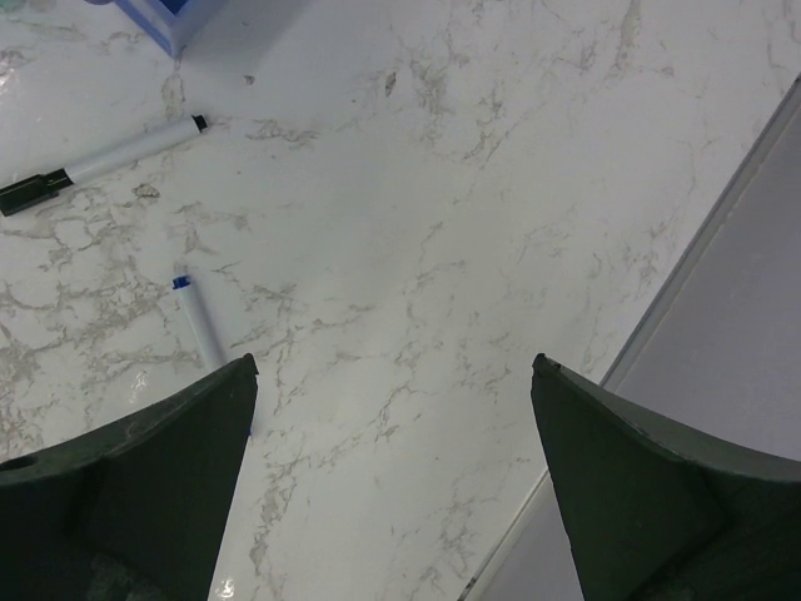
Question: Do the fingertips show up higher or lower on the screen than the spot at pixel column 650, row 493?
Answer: higher

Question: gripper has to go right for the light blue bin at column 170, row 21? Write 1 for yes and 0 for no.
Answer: 0

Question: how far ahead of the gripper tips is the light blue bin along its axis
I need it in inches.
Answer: 5 inches

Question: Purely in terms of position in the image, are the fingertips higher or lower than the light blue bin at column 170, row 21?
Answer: lower

